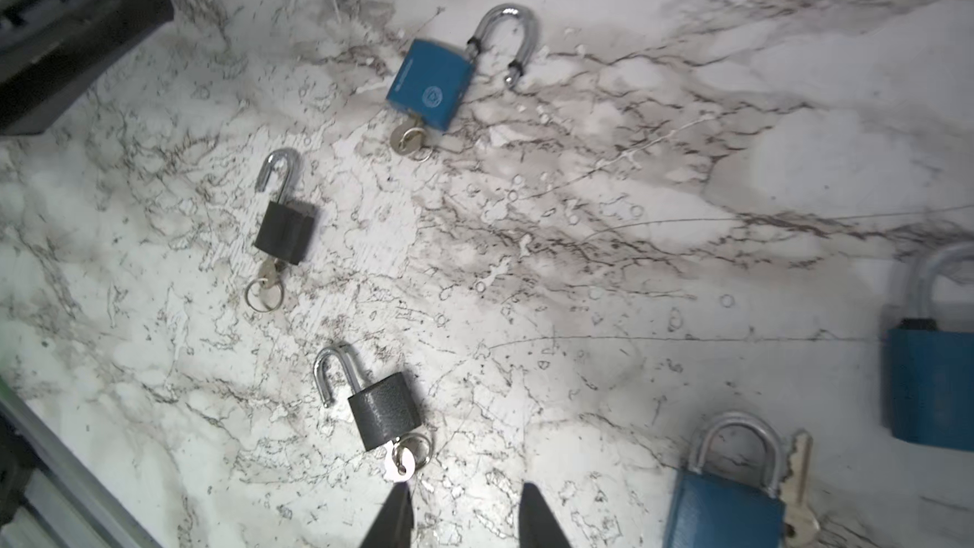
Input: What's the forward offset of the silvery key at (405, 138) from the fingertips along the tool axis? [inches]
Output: 6.1 in or so.
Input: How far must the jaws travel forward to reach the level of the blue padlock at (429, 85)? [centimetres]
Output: 15.7 cm.
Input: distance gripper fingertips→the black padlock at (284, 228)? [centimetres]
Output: I estimate 18.1 cm.
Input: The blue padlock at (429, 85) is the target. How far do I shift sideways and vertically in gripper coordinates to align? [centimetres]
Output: It's 1.7 cm left and 9.1 cm up.
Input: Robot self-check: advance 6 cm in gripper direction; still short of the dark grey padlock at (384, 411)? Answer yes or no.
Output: yes
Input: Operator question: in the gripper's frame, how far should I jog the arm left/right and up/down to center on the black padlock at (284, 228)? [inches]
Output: It's 4.1 in left and 0.9 in up.
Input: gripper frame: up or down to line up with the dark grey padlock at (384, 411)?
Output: It's down.
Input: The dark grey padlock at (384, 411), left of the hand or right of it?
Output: Confirmed: left.
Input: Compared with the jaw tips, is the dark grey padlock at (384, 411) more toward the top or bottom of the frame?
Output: The dark grey padlock at (384, 411) is nearer the top of the frame than the jaw tips.
